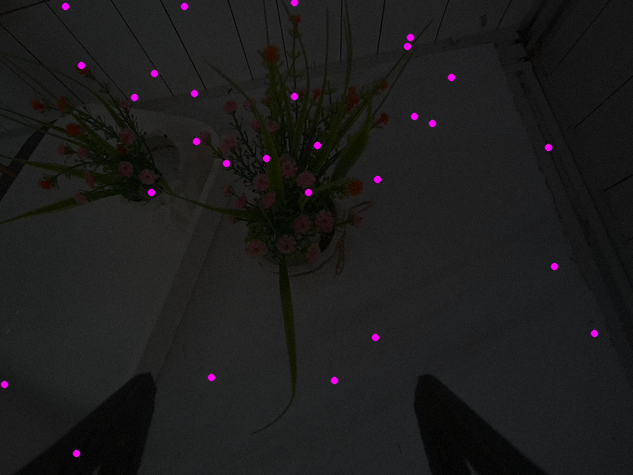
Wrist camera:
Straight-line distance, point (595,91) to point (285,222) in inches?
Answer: 14.9 inches
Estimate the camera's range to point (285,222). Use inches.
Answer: 6.1 inches
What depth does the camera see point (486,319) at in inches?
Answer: 10.3 inches
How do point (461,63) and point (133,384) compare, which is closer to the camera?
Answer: point (133,384)
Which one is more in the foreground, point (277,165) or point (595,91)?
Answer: point (277,165)
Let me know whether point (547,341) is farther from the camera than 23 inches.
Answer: no
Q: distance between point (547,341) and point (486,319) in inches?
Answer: 1.8 inches
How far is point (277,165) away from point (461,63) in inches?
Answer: 13.4 inches
